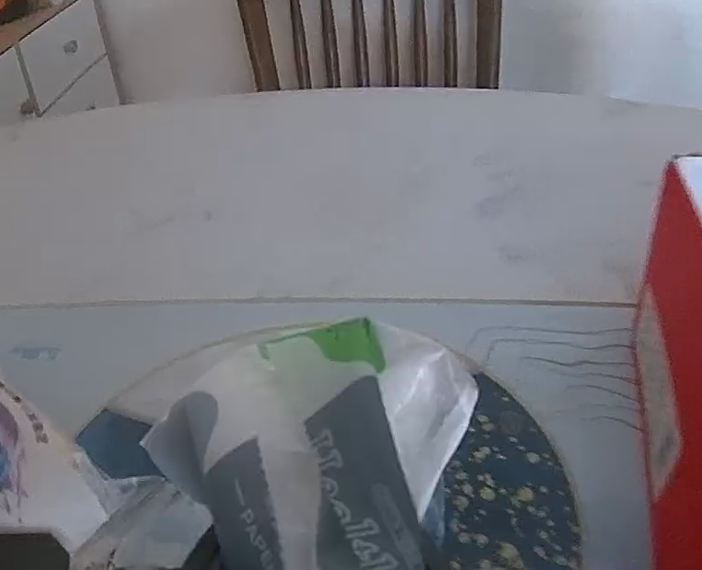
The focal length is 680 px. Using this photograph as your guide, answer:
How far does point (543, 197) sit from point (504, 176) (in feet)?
0.124

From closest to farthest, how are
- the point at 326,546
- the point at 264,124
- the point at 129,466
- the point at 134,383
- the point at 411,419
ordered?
1. the point at 326,546
2. the point at 411,419
3. the point at 129,466
4. the point at 134,383
5. the point at 264,124

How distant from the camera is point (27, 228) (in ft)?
1.591

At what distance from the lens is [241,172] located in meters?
0.509

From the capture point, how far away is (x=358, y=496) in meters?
0.112

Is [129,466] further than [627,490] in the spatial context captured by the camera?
Yes

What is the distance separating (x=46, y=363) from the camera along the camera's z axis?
1.187 feet

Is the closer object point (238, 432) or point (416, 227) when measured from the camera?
point (238, 432)

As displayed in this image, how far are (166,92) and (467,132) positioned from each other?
0.942 m

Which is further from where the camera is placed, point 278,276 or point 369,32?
point 369,32

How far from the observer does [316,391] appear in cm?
12.8

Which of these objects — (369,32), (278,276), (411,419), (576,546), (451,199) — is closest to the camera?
(411,419)

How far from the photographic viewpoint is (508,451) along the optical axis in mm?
292

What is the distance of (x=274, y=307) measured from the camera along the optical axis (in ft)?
1.252

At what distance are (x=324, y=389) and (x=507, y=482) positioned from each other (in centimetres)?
17.9

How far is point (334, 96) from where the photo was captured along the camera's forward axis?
605 millimetres

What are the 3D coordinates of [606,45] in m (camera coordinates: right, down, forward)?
(0.469, -0.454, 1.151)

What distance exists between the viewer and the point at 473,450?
0.294m

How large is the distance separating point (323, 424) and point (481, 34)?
3.631 feet

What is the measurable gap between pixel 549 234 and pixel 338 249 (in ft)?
0.436

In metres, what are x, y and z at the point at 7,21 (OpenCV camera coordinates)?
(-0.573, -0.471, 1.005)

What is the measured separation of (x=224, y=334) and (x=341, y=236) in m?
0.105

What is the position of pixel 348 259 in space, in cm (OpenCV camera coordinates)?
(-0.2, -1.5, 41.1)
